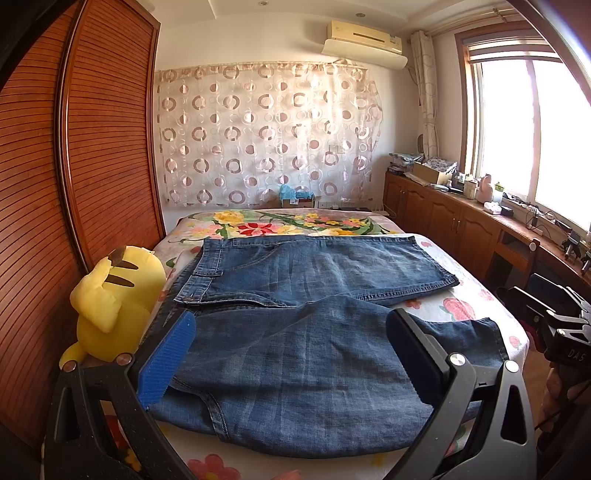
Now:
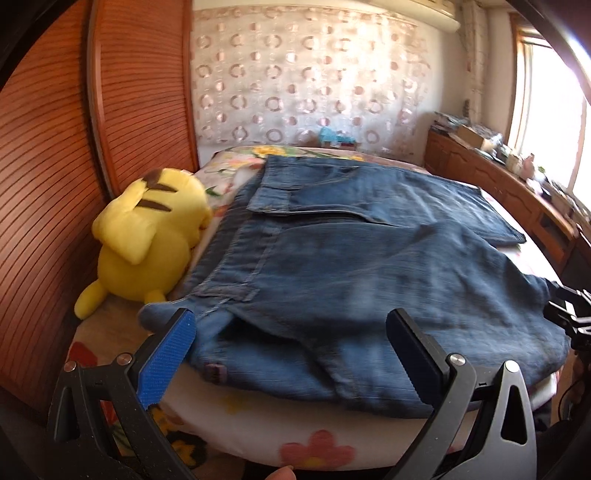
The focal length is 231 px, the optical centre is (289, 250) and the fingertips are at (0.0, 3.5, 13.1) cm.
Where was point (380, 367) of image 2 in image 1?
[246, 416]
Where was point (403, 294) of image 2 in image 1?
[270, 366]
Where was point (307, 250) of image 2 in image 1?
[209, 333]
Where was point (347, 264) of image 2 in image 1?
[235, 343]
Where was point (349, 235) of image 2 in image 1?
[240, 320]
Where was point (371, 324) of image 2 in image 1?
[244, 387]
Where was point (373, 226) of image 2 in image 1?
[261, 311]
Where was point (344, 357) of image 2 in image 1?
[222, 408]
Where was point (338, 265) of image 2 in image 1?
[229, 344]
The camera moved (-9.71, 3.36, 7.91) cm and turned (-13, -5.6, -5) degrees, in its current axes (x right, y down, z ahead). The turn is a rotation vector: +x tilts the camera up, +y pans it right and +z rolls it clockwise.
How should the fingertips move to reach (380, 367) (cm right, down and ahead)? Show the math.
In image 1: (246, 416)
Lens distortion: too large to triangulate
Depth by eye ≈ 13.6 cm
Right of the camera ≈ 6.3 cm
Down from the camera ≈ 8.1 cm
Offset = (right, down, depth) - fingertips = (6.3, 8.1, 13.6) - (0.0, 3.5, 13.1) = (6.3, 4.6, 0.5) cm
If I closed now, would that point be between the fingertips? no
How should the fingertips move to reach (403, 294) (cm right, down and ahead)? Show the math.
In image 1: (270, 366)
Lens distortion: too large to triangulate
Depth by eye ≈ 16.7 cm
Right of the camera ≈ 9.2 cm
Down from the camera ≈ 3.6 cm
Offset = (right, down, depth) - fingertips = (9.2, 3.6, 16.7) - (0.0, 3.5, 13.1) = (9.2, 0.1, 3.6) cm
If I closed now, would that point be between the fingertips? no
